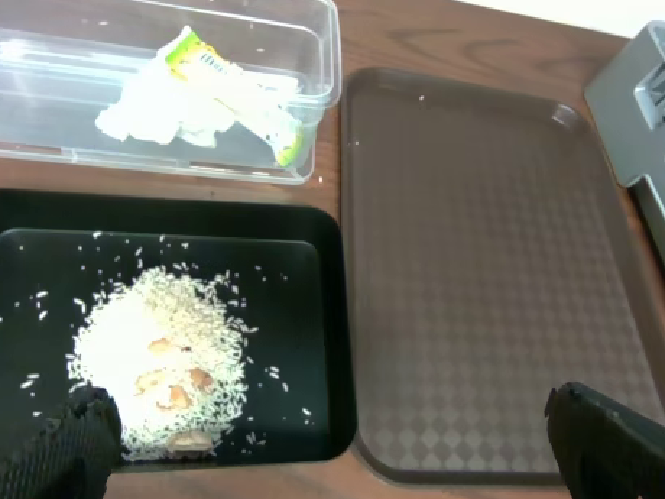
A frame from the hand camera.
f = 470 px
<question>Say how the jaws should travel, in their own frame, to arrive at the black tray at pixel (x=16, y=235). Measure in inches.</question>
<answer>Left 9.4 inches / down 3.1 inches / forward 9.8 inches</answer>
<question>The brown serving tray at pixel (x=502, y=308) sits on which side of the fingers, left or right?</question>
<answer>Right</answer>
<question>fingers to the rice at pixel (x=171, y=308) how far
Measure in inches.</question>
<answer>10.9 inches</answer>
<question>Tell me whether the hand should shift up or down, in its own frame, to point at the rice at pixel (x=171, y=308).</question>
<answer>Down</answer>
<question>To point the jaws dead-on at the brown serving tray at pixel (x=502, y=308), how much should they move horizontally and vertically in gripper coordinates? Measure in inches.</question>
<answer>Right 5.9 inches / down 6.3 inches</answer>
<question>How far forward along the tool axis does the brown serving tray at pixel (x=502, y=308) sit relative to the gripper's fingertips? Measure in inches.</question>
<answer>10.8 inches</answer>
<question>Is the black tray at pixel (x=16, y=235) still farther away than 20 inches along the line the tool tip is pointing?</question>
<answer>Nope</answer>
